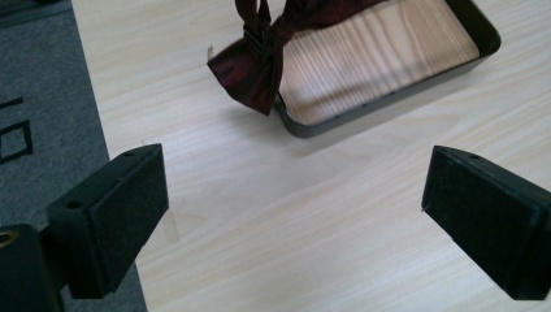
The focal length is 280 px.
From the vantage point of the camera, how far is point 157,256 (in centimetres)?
21.6

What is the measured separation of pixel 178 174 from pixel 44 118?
3.172ft

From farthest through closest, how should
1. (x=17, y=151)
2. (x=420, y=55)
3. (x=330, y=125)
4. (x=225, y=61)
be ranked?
(x=17, y=151), (x=420, y=55), (x=330, y=125), (x=225, y=61)

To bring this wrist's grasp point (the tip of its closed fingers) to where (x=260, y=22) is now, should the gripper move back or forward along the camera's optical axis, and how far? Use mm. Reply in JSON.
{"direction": "forward", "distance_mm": 46}

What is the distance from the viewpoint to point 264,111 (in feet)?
0.70

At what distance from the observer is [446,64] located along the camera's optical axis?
10.14 inches

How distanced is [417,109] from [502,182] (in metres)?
0.21

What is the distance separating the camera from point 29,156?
0.88 meters

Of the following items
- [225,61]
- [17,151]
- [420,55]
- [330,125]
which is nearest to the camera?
[225,61]

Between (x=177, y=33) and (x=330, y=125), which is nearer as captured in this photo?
(x=330, y=125)

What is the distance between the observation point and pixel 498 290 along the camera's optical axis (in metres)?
0.21

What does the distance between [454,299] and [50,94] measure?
1.19m

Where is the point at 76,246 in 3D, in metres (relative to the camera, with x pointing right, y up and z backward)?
(-0.043, -0.019, -0.060)

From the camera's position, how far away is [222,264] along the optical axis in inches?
8.50

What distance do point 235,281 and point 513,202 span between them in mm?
190

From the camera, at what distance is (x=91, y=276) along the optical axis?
6.2 centimetres

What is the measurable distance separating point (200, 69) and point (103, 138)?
795mm

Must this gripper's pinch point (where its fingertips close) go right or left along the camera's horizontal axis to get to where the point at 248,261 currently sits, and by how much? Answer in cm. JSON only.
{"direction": "left", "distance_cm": 3.0}

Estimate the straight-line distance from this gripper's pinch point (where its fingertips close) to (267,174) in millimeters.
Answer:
124

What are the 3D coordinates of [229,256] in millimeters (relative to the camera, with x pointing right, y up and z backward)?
(-36, -78, -217)

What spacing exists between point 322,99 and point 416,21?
126 millimetres

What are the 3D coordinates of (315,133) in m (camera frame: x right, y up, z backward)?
(0.033, 0.019, -0.234)

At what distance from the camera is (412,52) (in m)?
0.26

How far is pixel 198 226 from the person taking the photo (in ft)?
0.73

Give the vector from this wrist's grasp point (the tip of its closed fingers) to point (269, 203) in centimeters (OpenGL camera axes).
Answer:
(-1.4, -3.1, -11.6)

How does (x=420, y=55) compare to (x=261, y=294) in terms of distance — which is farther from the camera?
(x=420, y=55)

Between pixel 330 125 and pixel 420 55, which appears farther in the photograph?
pixel 420 55
